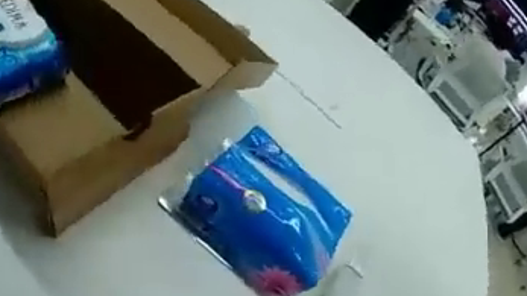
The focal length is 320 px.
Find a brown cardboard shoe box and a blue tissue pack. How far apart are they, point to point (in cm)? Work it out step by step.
Brown cardboard shoe box: pixel (148, 44), depth ≈ 26.1 cm
Blue tissue pack: pixel (275, 240), depth ≈ 24.6 cm
Gap in the image plane ≈ 20.0 cm
Depth gap = 26.1 - 24.6 = 1.5 cm
Total distance = √(gap in the image plane² + depth gap²) = √(20.0² + 1.5²) = 20.1 cm
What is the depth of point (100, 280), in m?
0.22
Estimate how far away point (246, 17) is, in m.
0.57
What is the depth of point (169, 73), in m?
0.26
